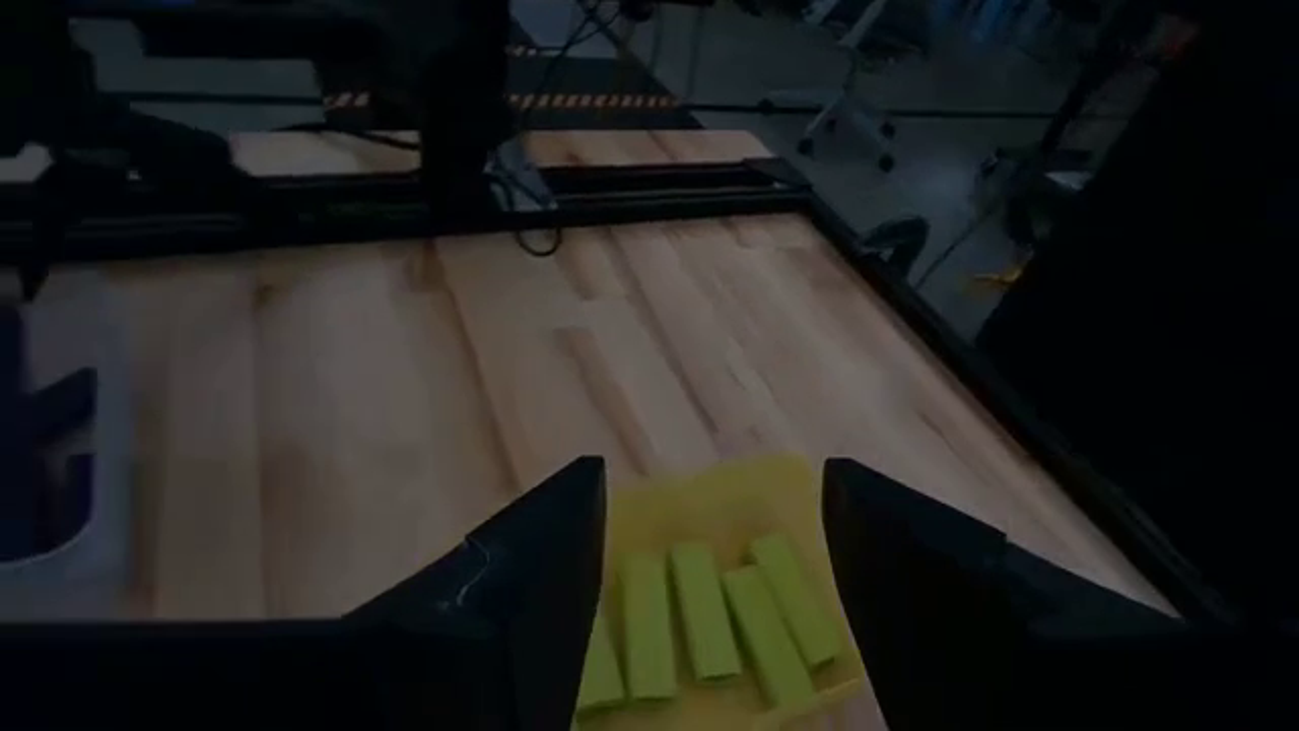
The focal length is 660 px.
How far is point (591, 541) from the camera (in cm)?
9.0
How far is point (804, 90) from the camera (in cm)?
332.7
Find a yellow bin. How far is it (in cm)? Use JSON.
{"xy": [751, 498], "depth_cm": 39.1}
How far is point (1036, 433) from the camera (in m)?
0.520
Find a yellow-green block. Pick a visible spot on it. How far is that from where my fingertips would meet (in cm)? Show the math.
Where the fingertips would meet: pixel (719, 481), depth ≈ 10.9 cm
Yellow-green block: pixel (697, 579), depth ≈ 36.5 cm
Ahead = object depth - fingertip depth = 36.5 - 10.9 = 25.6 cm
Right of the fingertips ≈ 1.3 cm
Down from the fingertips ≈ 9.8 cm
Total distance = sqrt(ahead^2 + right^2 + down^2) = sqrt(25.6^2 + 1.3^2 + 9.8^2) = 27.4 cm
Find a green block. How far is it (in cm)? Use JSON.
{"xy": [774, 652], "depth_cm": 34.3}
